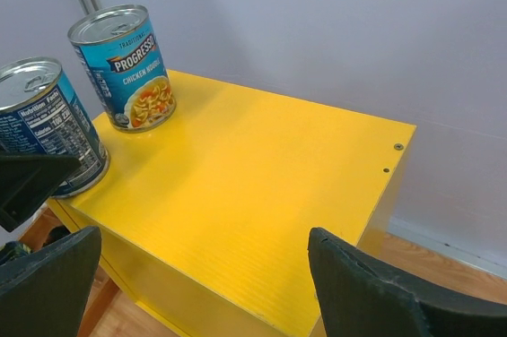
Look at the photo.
A gripper closing on the Progresso Chicken Noodle can at column 114, row 40 needs an opening of about 7.8 centimetres.
In this image, the depth of the Progresso Chicken Noodle can at column 114, row 40 is roughly 32.9 centimetres.
The estimated length of the Progresso Chicken Noodle can at column 114, row 40 is 13.5 centimetres.
In camera coordinates, the silver-topped can at column 28, row 105 has a depth of 28.2 centimetres.
The vector from the Progresso Chicken Noodle can at column 114, row 40 to the silver-topped can at column 28, row 105 has a length of 10.4 centimetres.
